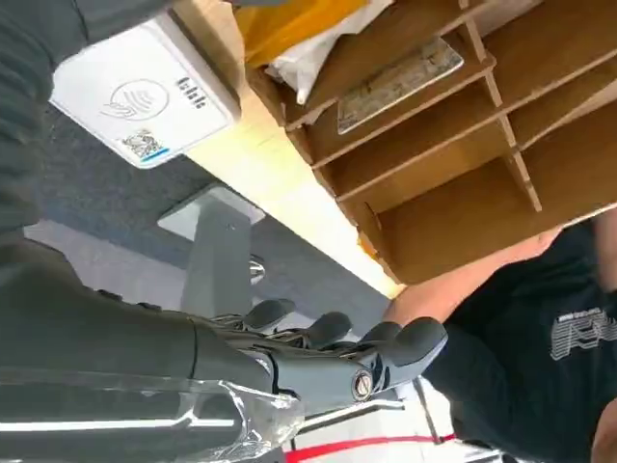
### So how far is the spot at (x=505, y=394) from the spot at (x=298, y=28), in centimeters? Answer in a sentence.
A string stretched from the spot at (x=505, y=394) to the spot at (x=298, y=28) would measure 78.5 centimeters.

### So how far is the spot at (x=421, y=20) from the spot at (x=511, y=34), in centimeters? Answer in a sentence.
A string stretched from the spot at (x=421, y=20) to the spot at (x=511, y=34) would measure 6.9 centimeters.

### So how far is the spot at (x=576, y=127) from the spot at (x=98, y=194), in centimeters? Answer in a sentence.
A string stretched from the spot at (x=576, y=127) to the spot at (x=98, y=194) would measure 144.5 centimeters.

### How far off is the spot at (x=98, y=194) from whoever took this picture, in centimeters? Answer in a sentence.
The distance from the camera to the spot at (x=98, y=194) is 141.1 centimeters.

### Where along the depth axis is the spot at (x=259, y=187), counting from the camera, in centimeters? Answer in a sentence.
The spot at (x=259, y=187) appears at a camera distance of 37.6 centimeters.

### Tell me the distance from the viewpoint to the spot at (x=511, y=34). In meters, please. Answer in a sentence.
The camera sees the spot at (x=511, y=34) at a depth of 0.225 meters.

